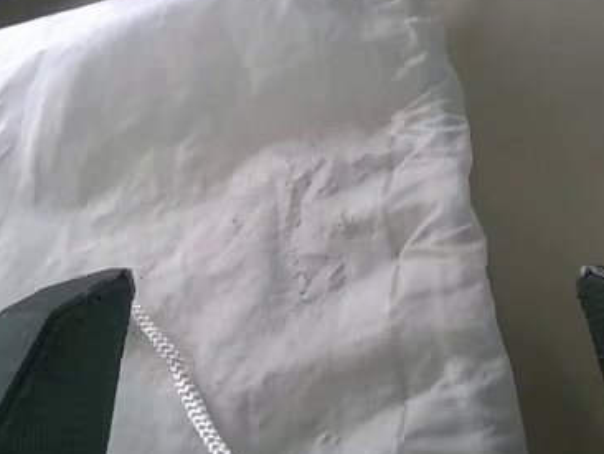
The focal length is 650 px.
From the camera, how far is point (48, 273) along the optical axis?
0.169 metres

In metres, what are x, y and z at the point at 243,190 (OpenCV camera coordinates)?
(-0.014, -0.009, 0.164)

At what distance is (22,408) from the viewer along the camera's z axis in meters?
0.064

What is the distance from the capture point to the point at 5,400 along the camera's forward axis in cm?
6.3

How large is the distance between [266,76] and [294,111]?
1.5 centimetres

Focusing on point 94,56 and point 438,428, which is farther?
point 94,56

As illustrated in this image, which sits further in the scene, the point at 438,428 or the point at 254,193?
the point at 254,193

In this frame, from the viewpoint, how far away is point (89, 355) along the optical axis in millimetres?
80

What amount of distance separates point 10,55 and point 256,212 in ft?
0.385

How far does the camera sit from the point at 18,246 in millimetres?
178

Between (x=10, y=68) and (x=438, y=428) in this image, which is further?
(x=10, y=68)

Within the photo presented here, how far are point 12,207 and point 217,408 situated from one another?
101 millimetres

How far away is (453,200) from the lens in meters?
0.128

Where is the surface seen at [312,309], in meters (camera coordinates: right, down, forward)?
(0.002, 0.017, 0.130)

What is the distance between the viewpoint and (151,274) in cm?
15.6

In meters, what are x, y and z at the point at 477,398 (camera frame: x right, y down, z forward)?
(0.027, 0.026, 0.098)

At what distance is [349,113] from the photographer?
16.5cm

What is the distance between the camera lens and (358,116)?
16.3cm

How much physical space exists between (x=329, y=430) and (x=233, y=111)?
0.320 ft

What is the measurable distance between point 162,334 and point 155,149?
0.061 metres
